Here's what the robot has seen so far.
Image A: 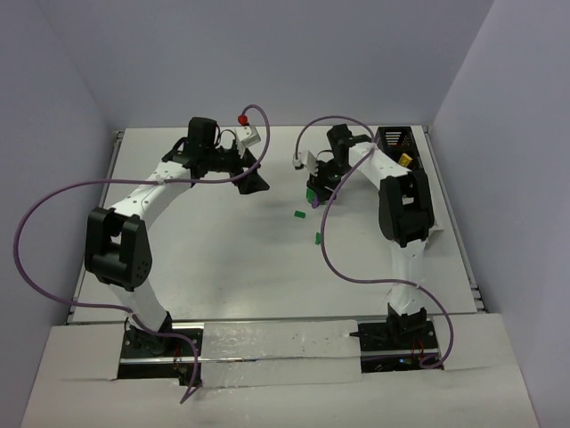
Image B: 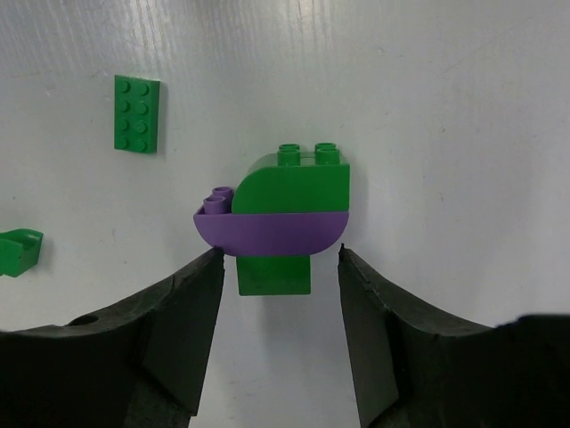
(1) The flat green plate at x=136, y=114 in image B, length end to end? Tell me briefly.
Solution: I make the flat green plate at x=136, y=114 in image B about 31 mm.
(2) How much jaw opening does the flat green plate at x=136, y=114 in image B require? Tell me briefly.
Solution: It measures about 18 mm.
